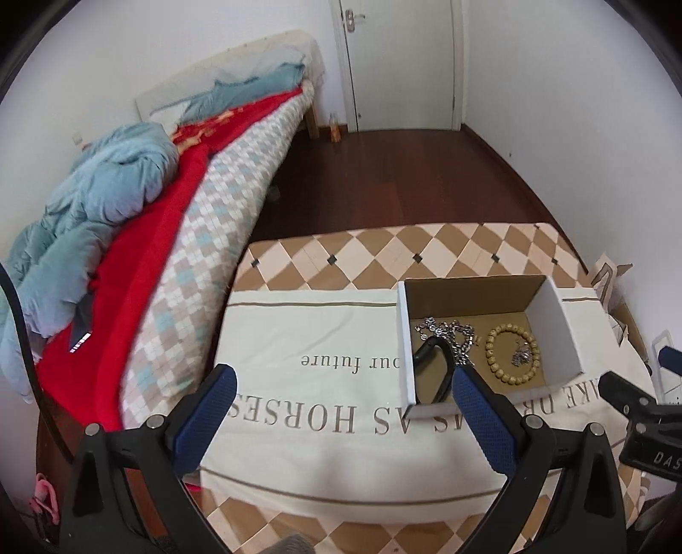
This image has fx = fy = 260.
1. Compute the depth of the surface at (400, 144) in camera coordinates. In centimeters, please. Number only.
160.0
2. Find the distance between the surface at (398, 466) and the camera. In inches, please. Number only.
8.0
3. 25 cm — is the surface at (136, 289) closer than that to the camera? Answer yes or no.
no
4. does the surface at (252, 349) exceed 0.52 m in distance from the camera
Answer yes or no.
no
